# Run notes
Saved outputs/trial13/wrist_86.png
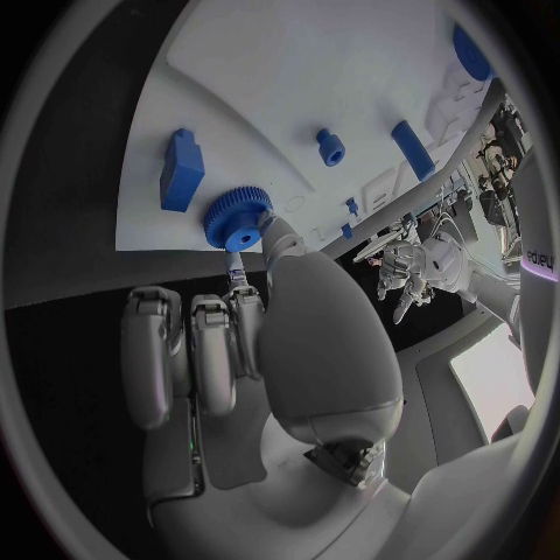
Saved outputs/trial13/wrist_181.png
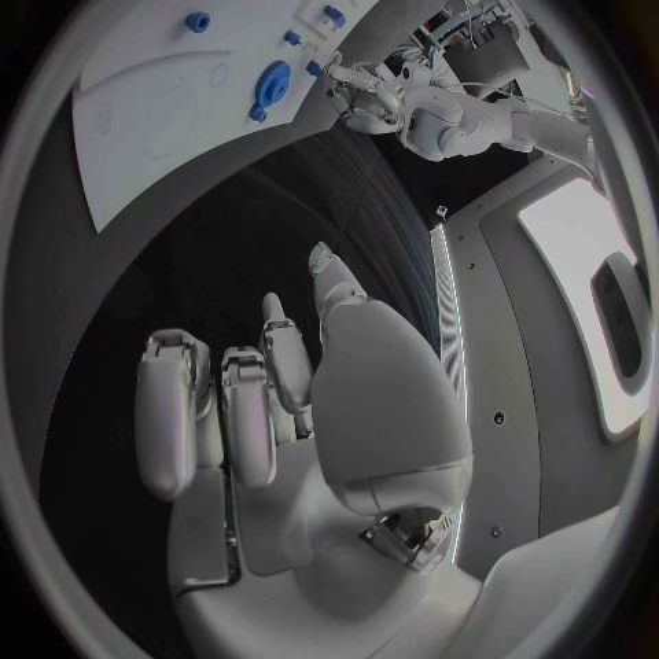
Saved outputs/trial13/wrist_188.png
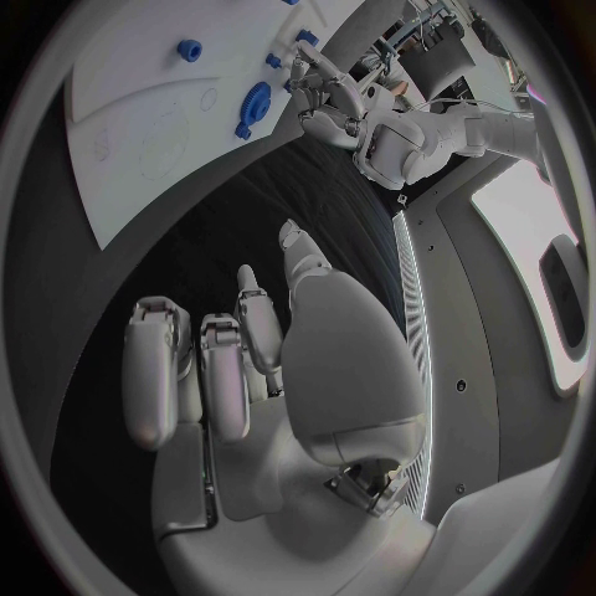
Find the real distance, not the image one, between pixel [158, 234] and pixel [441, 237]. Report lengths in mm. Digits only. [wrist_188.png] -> 2494
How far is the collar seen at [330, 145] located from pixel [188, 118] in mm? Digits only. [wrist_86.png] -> 78
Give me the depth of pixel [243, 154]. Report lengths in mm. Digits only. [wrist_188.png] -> 314
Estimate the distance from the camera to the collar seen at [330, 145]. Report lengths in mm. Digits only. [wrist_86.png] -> 77
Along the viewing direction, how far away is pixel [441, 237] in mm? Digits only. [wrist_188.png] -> 1542
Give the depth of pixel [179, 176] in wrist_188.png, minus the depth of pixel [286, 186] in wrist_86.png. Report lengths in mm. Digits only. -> 34
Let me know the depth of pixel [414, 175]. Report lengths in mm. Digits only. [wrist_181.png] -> 2254
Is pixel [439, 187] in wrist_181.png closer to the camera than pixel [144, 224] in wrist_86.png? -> nope
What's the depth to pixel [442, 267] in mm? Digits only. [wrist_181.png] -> 2036
